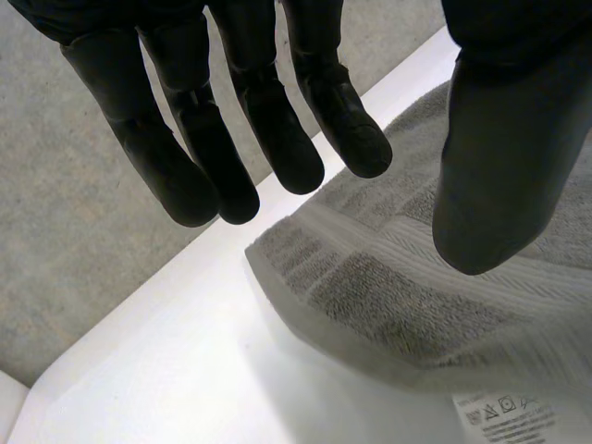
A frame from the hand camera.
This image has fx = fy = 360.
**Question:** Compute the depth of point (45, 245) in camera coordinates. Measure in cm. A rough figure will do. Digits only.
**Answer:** 56

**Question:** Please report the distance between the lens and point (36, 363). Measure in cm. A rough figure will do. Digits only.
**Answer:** 58

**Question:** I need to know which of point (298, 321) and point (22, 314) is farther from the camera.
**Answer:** point (22, 314)

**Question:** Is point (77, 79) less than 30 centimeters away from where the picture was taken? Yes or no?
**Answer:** no

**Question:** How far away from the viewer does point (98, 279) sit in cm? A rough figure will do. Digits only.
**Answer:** 60

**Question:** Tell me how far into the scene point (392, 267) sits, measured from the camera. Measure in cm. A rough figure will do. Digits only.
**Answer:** 26

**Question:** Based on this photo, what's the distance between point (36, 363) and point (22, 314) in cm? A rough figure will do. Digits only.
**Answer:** 9

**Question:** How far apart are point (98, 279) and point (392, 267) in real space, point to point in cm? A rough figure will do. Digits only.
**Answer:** 52

